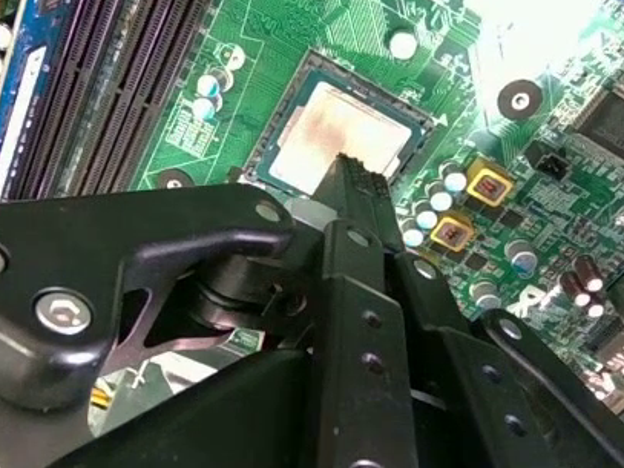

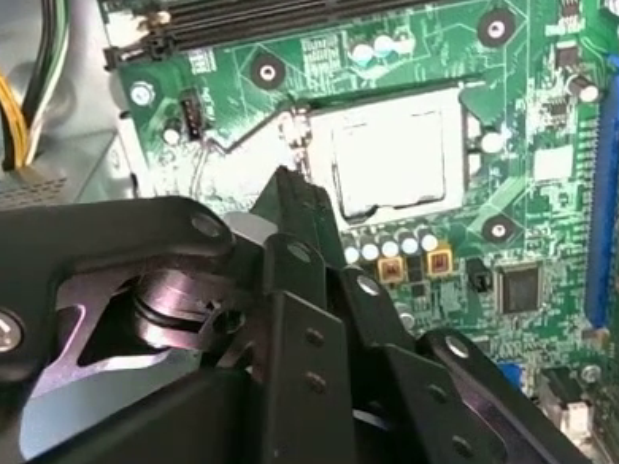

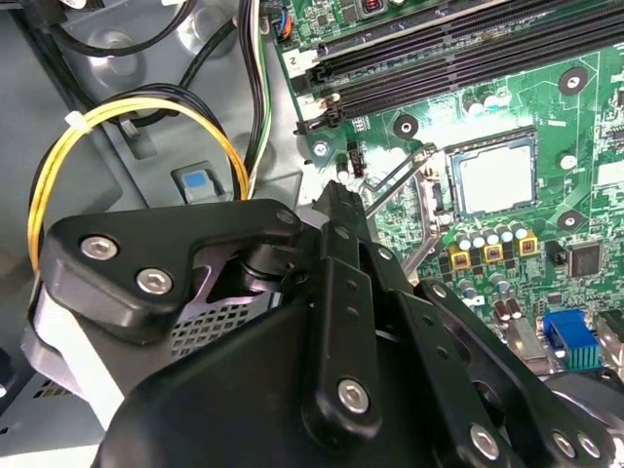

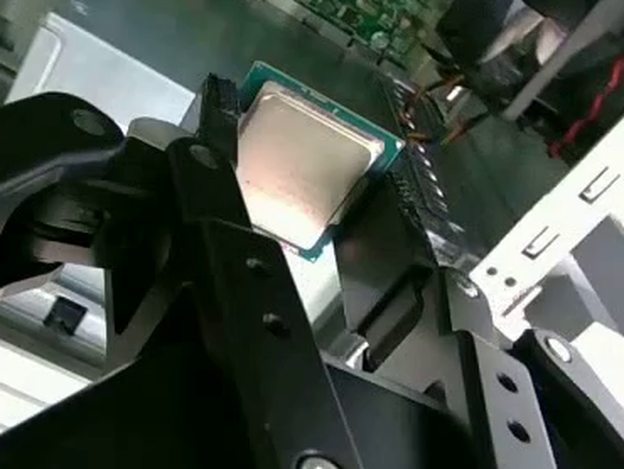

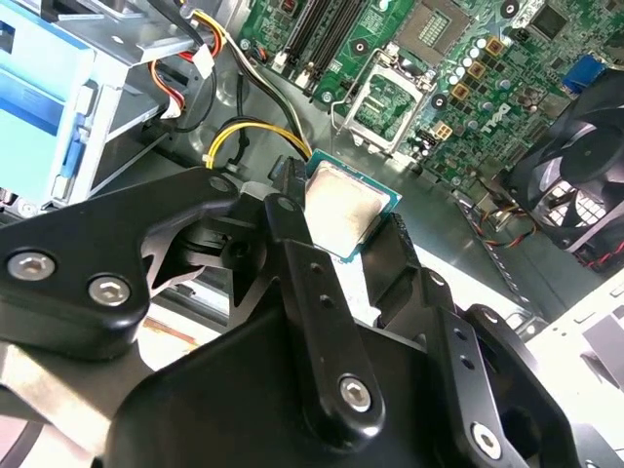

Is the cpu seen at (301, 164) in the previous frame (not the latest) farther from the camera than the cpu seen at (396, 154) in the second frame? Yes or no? no
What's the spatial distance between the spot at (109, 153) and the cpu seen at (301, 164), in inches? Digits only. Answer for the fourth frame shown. 2.2
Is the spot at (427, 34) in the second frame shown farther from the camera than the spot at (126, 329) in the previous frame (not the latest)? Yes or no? yes
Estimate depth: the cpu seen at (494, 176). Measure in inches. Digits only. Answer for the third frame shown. 7.6
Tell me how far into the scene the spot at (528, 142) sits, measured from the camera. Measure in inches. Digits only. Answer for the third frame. 7.3
